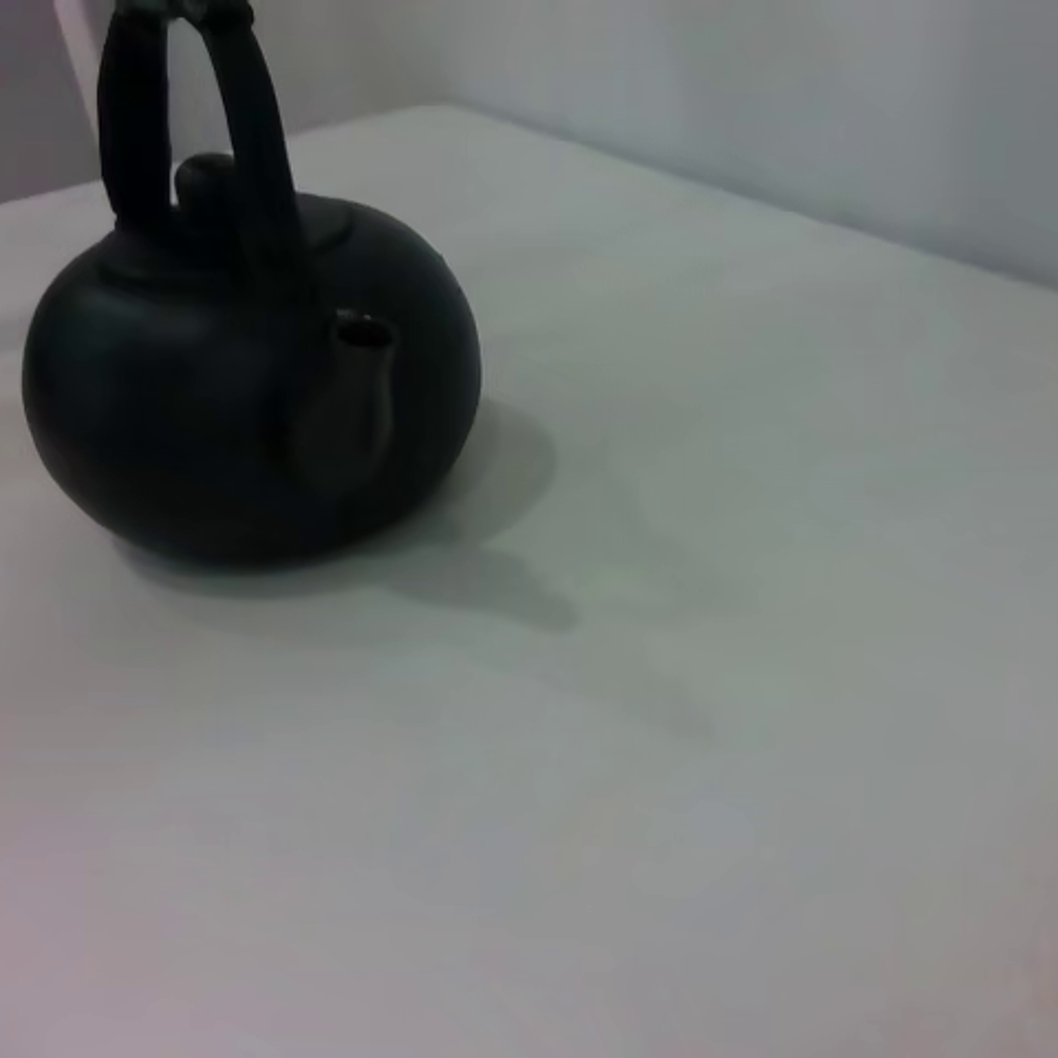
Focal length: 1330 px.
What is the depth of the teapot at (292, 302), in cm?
37.3
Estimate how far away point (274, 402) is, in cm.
34.2
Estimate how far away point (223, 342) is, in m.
0.344
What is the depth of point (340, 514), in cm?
36.8
